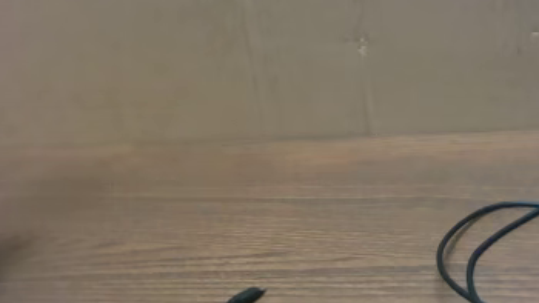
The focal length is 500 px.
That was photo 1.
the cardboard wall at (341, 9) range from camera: 599 mm.
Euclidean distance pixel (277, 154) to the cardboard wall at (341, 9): 196 mm.
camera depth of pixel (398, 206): 477 mm.
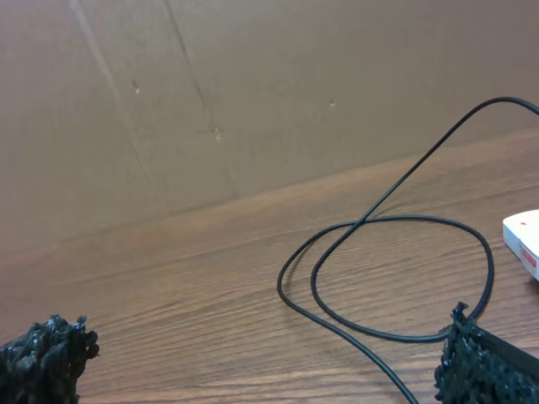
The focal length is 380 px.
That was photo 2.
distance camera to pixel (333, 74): 560 mm.
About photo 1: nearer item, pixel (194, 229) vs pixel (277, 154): Pixel (194, 229).
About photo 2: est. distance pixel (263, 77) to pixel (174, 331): 381 mm.
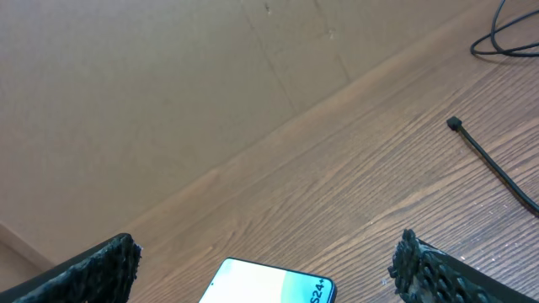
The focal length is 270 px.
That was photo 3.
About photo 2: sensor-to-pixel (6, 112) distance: 639 mm.
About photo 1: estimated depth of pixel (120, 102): 788 mm.
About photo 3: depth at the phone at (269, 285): 288 mm.
